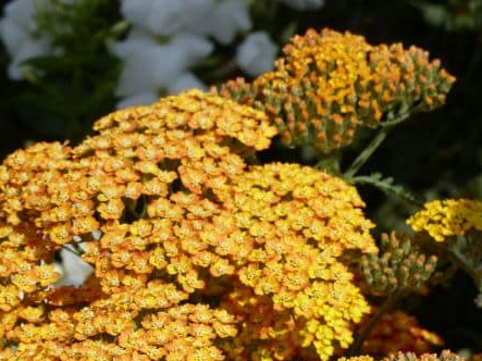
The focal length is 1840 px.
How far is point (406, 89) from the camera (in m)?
0.440
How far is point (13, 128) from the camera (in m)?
0.625
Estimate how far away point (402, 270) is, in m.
0.420
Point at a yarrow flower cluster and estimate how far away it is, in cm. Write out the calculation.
Position in the image: (341, 88)
Opposite edges: (221, 92), (452, 77)
Span in pixels = √((452 − 221)² + (92 − 77)²) = 231 px
Actual span ≈ 5.5 cm
Distance = focal length × actual span ÷ span in pixels = 1840 × 5.5 ÷ 231 = 43.8 cm
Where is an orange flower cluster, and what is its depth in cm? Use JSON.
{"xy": [120, 326], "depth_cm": 38.9}
